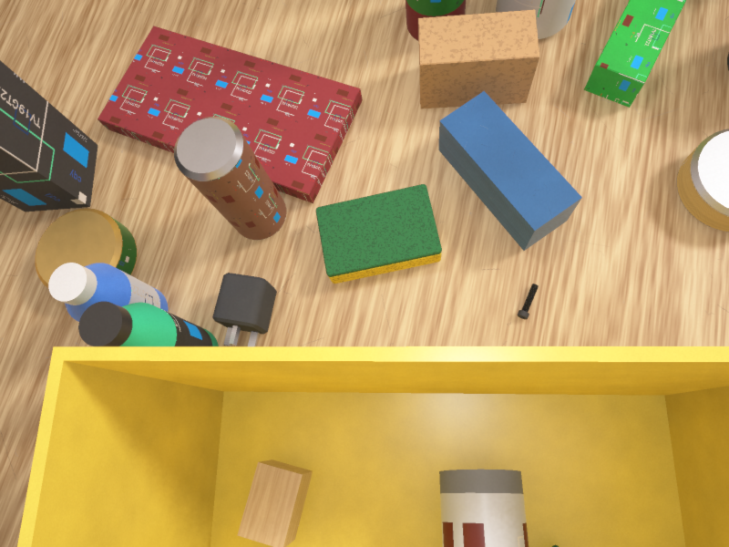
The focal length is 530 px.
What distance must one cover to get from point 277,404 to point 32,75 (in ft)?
1.535

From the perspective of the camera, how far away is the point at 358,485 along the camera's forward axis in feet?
1.427

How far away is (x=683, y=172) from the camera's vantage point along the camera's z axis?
0.462m

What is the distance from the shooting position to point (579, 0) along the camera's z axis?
0.544 metres

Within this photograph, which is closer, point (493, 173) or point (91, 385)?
point (91, 385)

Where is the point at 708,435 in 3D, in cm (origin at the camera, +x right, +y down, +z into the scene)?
(23.3, 11.0, 36.2)

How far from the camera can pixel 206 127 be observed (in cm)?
39.3

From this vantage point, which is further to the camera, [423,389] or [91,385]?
[423,389]

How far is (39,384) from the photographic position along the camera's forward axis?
0.494m

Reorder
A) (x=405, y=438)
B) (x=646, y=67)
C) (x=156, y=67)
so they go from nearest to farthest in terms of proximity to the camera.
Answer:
(x=405, y=438), (x=646, y=67), (x=156, y=67)

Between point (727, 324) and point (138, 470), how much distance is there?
460 mm

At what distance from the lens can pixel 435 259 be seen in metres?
0.472

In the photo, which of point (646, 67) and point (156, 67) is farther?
point (156, 67)

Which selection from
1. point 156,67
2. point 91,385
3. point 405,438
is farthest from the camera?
point 156,67

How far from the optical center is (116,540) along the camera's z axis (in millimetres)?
304

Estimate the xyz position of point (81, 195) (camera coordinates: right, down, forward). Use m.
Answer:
(-0.279, -0.077, 0.527)

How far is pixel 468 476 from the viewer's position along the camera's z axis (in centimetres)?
36.5

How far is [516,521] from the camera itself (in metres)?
0.356

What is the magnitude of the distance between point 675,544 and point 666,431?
0.081m

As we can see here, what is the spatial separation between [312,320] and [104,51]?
39.5 centimetres

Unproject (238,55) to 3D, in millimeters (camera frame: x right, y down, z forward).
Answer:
(-130, -224, 548)

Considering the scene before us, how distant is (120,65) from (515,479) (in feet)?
1.869

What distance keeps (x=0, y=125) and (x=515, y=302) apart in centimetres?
44.9
